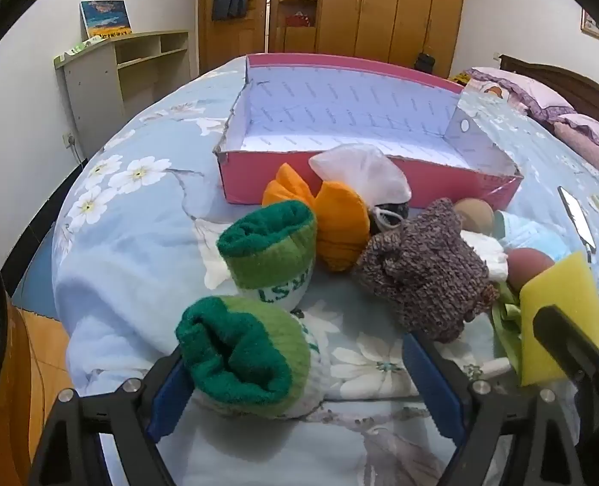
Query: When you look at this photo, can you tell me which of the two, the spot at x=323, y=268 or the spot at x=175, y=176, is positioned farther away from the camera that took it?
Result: spot at x=175, y=176
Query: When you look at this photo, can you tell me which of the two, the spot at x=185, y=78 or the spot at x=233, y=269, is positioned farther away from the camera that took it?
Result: spot at x=185, y=78
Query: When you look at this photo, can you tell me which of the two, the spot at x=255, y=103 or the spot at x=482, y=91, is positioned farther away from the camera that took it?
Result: spot at x=482, y=91
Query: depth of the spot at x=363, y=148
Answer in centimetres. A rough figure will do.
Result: 14
